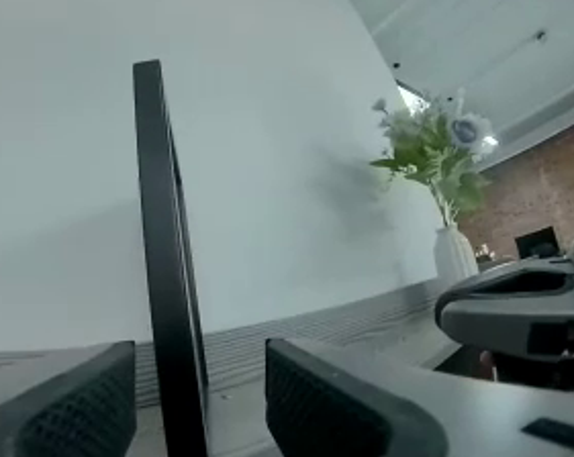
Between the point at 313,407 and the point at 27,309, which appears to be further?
the point at 27,309

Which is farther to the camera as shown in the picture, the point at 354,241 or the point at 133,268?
the point at 354,241

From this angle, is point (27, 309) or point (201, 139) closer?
point (27, 309)

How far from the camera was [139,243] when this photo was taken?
268mm

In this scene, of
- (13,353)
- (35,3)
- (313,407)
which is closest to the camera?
(313,407)

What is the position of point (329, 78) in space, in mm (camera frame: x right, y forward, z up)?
(97, 594, 298)

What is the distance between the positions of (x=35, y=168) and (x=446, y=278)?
1.849ft

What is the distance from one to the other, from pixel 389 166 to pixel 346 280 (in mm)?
198

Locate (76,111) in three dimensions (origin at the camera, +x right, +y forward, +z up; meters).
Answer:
(-0.215, 0.257, 0.123)

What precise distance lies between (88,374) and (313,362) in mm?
66

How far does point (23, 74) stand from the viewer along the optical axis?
0.224m

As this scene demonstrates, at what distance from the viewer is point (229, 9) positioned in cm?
47.5

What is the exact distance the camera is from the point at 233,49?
44.1 centimetres

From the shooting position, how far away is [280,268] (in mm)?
373

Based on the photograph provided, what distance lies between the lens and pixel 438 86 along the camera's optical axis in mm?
2922

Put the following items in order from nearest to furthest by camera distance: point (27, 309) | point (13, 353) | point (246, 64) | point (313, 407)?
point (313, 407) < point (13, 353) < point (27, 309) < point (246, 64)

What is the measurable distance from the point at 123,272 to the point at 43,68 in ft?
0.814

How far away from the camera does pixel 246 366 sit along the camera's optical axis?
295 millimetres

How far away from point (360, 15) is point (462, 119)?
1971 mm

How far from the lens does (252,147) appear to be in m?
0.400

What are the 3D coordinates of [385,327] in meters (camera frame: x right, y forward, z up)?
(0.137, 0.432, -0.135)

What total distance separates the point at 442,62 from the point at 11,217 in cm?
321.7

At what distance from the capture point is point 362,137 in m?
0.591
